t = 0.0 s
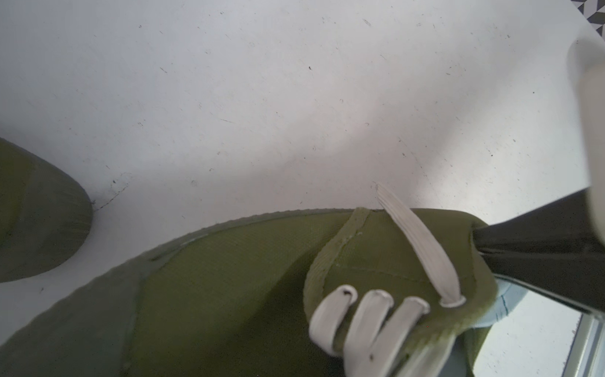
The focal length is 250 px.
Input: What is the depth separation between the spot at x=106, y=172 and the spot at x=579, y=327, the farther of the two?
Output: 1.3 inches
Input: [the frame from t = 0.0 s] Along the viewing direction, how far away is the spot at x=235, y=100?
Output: 8.6 inches
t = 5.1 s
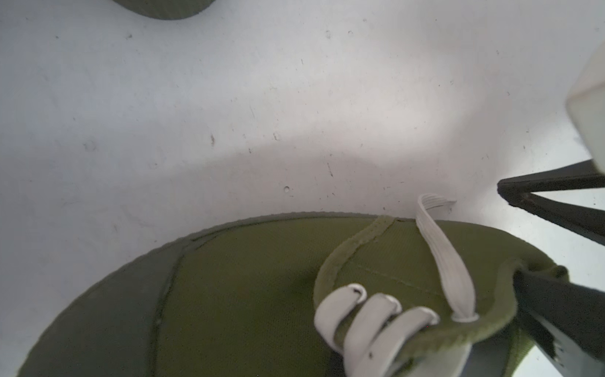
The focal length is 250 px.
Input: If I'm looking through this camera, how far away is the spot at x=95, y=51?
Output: 5.5 inches
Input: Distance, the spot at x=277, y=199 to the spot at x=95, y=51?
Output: 4.5 inches
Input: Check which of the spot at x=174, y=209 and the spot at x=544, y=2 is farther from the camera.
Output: the spot at x=544, y=2
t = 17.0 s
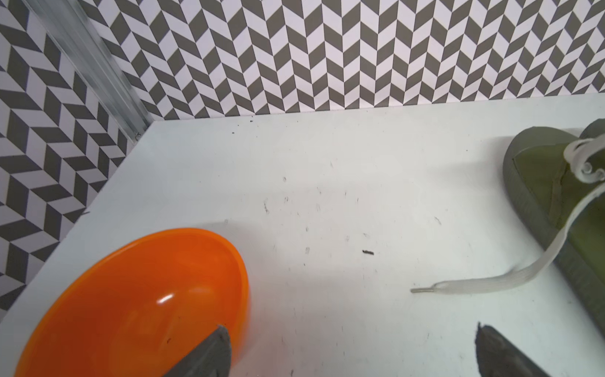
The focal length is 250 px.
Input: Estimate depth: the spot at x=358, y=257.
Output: 8.5 inches
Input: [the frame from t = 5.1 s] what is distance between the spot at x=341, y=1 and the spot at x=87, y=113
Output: 6.2 inches
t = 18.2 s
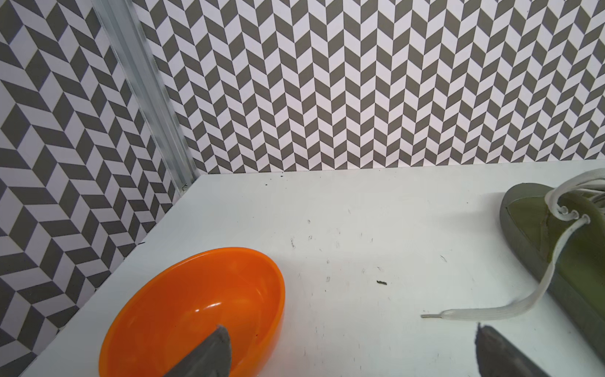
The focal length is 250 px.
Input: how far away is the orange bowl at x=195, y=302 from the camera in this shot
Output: 9.2 inches
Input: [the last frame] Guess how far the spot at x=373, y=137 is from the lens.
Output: 17.2 inches
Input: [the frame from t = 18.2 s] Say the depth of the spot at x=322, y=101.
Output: 16.5 inches
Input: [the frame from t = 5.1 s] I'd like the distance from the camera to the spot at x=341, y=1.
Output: 6.4 inches
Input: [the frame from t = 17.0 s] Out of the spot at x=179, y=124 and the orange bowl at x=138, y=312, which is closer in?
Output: the orange bowl at x=138, y=312
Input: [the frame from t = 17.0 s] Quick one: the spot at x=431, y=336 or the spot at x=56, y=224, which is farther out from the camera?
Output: the spot at x=56, y=224
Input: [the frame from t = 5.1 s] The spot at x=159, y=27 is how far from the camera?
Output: 5.6 inches
